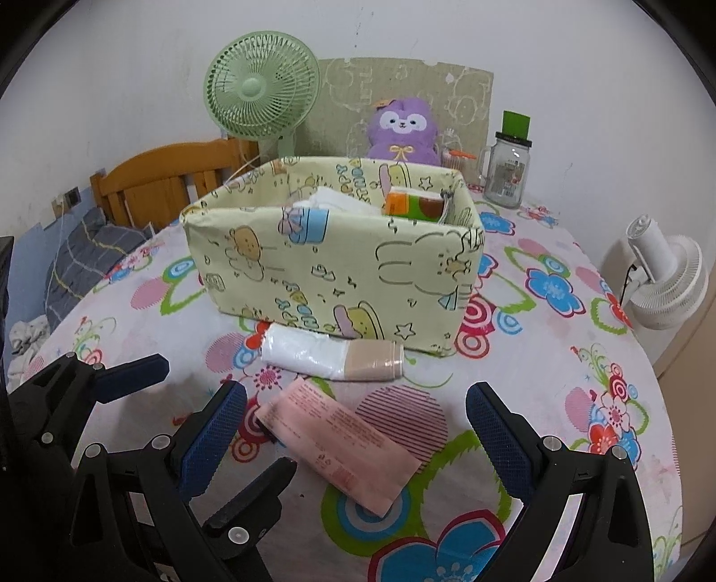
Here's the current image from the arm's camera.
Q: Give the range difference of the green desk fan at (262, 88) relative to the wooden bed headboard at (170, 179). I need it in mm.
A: -356 mm
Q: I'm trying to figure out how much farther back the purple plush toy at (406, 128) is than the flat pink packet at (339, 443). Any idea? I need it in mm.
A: 300 mm
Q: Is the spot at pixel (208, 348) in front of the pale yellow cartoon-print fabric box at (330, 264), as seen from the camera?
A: no
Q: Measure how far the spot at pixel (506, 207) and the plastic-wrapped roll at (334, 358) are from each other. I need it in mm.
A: 457 mm
